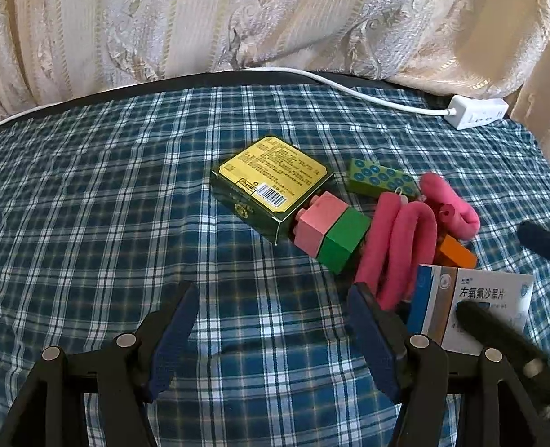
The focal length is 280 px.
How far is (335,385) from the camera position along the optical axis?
0.448 ft

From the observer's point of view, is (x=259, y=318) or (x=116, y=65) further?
(x=116, y=65)

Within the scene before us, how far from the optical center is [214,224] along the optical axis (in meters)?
0.197

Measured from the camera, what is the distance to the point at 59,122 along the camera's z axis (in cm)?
27.3

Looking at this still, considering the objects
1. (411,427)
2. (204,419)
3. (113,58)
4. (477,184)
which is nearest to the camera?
(411,427)

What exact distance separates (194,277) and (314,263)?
8.0 centimetres

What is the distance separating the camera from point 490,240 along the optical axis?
205mm

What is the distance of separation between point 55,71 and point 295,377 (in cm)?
47.2

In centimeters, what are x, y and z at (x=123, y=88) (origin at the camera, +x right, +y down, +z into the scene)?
(-22.0, -19.5, 32.3)

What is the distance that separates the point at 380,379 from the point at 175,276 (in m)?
0.139

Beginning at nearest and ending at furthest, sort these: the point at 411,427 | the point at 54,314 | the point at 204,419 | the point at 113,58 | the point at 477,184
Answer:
the point at 411,427 < the point at 204,419 < the point at 54,314 < the point at 477,184 < the point at 113,58

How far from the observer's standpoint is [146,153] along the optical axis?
0.781 ft

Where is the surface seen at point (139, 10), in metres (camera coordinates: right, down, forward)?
(-0.168, -0.261, 0.234)

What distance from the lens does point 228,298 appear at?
165mm

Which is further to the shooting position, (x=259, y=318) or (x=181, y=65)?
(x=181, y=65)

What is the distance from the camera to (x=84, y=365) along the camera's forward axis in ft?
0.202

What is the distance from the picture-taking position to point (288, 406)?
12.8 cm

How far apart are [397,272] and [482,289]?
5.7 cm

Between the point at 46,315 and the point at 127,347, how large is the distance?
0.141 meters

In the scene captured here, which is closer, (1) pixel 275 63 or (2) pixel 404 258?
(2) pixel 404 258

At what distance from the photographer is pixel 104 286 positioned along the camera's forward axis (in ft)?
0.526

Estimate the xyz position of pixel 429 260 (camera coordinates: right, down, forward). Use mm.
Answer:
(98, 24, 155)

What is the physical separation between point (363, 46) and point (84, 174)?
0.353 meters
